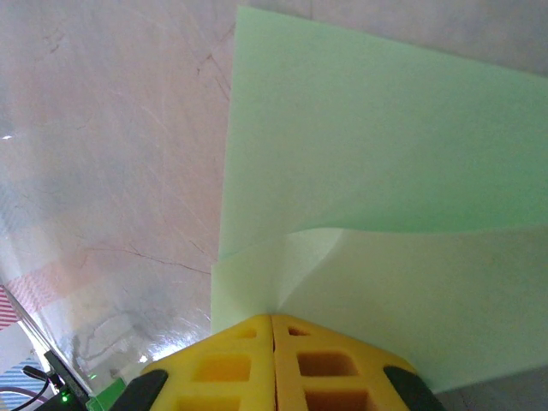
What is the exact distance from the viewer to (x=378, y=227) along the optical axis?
0.198 feet

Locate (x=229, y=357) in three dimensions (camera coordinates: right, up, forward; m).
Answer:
(-0.008, -0.032, 0.070)

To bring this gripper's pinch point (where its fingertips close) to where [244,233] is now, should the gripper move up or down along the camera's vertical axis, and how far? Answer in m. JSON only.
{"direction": "up", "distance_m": 0.028}

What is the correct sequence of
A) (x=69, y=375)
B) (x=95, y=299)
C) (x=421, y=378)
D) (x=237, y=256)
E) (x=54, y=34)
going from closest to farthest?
1. (x=421, y=378)
2. (x=237, y=256)
3. (x=54, y=34)
4. (x=95, y=299)
5. (x=69, y=375)

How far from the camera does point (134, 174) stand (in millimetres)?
113

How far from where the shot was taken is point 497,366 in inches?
2.21

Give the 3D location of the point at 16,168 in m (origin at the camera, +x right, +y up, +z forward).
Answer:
(-0.161, 0.024, 0.212)

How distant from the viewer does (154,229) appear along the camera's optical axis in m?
0.119

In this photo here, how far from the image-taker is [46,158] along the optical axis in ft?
0.547

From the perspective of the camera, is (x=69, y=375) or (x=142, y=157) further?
(x=69, y=375)

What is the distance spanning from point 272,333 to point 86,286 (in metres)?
0.177

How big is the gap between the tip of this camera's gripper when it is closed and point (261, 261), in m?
0.023

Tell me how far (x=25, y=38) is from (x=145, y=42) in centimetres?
8.1

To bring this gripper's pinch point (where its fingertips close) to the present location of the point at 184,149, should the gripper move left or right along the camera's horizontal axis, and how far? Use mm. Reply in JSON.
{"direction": "left", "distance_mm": 24}

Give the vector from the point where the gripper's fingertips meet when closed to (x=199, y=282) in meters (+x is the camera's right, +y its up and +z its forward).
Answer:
(-0.025, 0.009, 0.020)

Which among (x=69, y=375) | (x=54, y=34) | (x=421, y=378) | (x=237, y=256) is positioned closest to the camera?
(x=421, y=378)

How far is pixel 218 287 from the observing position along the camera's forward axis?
0.104 metres

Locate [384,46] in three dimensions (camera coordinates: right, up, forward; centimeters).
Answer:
(1.7, 2.3, 4.9)

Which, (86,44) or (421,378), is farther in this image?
(86,44)

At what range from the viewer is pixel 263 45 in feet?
0.203

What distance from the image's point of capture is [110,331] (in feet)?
0.710

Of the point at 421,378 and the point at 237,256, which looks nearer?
the point at 421,378

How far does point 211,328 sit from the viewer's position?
118 millimetres

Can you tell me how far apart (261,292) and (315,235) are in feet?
0.094
